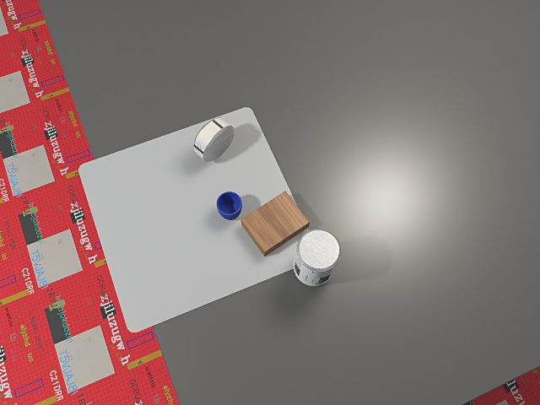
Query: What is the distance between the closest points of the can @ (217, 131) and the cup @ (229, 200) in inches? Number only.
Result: 3.1
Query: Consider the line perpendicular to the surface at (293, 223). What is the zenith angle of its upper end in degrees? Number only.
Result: 0
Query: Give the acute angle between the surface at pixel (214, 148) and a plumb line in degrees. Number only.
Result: 0
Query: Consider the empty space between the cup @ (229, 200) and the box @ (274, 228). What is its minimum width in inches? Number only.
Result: 0.5
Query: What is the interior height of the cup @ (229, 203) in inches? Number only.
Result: 1.3
